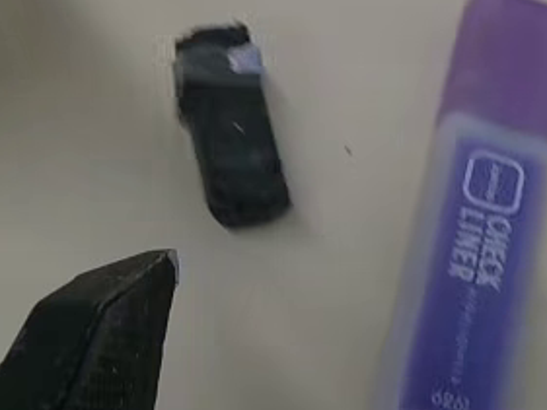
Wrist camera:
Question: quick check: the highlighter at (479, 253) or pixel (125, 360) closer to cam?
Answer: Pixel (125, 360), by the look of it.

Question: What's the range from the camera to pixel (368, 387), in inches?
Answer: About 6.1 in.

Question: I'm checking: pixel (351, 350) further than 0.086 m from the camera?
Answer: yes

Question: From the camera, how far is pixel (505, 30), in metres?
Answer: About 0.171 m.

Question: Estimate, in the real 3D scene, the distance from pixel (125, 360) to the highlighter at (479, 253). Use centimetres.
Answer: My estimate is 9.0 cm.

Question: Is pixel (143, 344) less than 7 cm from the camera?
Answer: no

